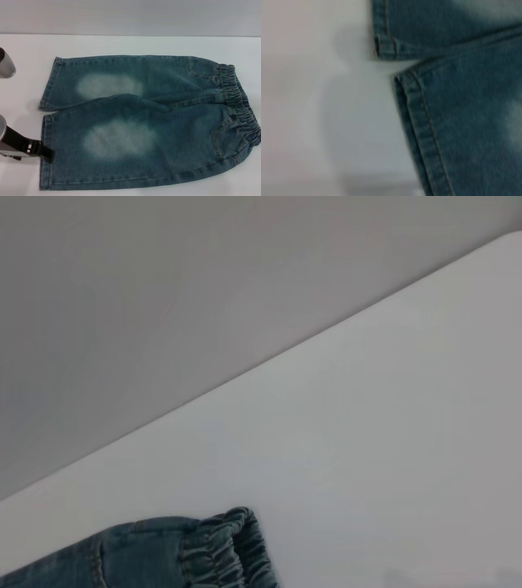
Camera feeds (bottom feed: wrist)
Find the distance between the point at (30, 245) and the camera.
(1) 29.5 cm
(2) 19.6 cm
(3) 44.3 cm
(4) 13.0 cm

(1) 29.5 cm

quick check: the point at (59, 515) or the waistband located at (232, 548) closer to cam?
(1) the waistband located at (232, 548)
(2) the point at (59, 515)

(1) the waistband located at (232, 548)

Measure the straight-line distance from the point at (14, 464) to the point at (171, 315).
(1) 21.1 cm
(2) 41.5 cm
(3) 81.5 cm
(4) 10.7 cm

(1) 21.1 cm

Measure the point at (59, 515) to the waistband located at (232, 548), straight line.
(1) 14.0 cm
(2) 9.8 cm
(3) 19.9 cm

(3) 19.9 cm

What distance is the point at (22, 358) from the camera at?
(1) 35.8 cm
(2) 18.5 cm

(1) 35.8 cm

Along the viewing direction, how far away is the point at (171, 315)?
(1) 36.7 cm
(2) 22.4 cm

(1) 36.7 cm

Which is the closer of the two, the point at (227, 525) or the point at (14, 464)?
(1) the point at (14, 464)
(2) the point at (227, 525)

(2) the point at (227, 525)

